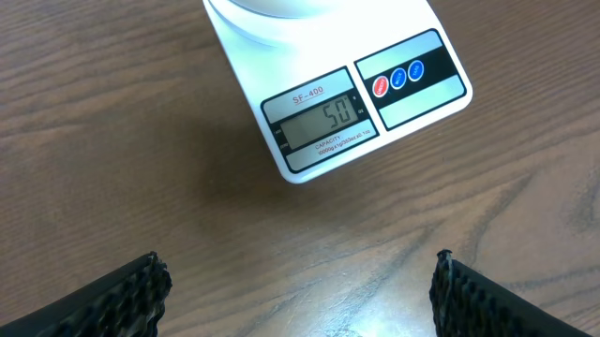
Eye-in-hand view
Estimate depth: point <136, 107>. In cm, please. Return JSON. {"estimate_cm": 23.2}
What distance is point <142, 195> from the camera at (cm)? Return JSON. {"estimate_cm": 21.9}
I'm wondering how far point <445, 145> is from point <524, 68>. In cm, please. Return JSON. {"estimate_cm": 9.3}
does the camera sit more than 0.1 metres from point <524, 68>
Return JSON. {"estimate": true}
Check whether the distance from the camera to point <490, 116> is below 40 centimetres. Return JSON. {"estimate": true}
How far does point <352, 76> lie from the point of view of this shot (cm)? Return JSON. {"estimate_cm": 21.5}
